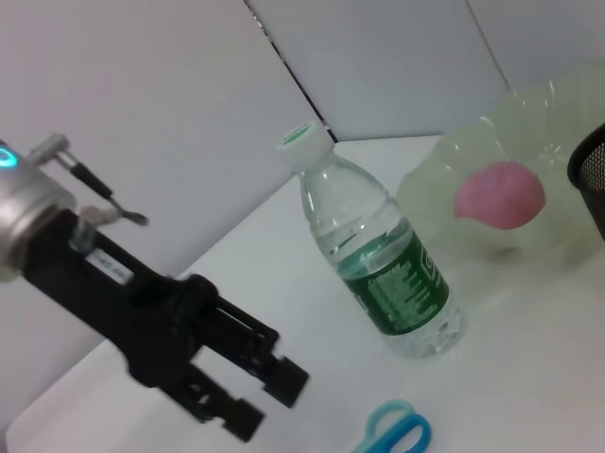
- The bottle located at (371, 245) is how far from the camera? I need it in meters.
= 0.400
- More than 0.027 m wide: is that true of the bottle located at (371, 245)?
= Yes
- Tell me the actual length of the bottle located at (371, 245). I need it in meters.
= 0.181
